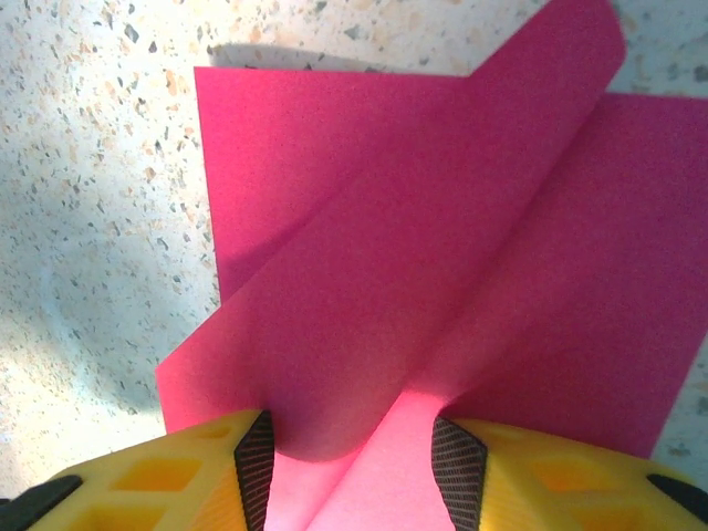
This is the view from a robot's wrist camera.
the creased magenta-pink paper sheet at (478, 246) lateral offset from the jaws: Right by 0.02 meters.
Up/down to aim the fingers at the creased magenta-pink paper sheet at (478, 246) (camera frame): Up.
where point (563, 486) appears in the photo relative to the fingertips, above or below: Below.
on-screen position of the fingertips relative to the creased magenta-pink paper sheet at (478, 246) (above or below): Below.
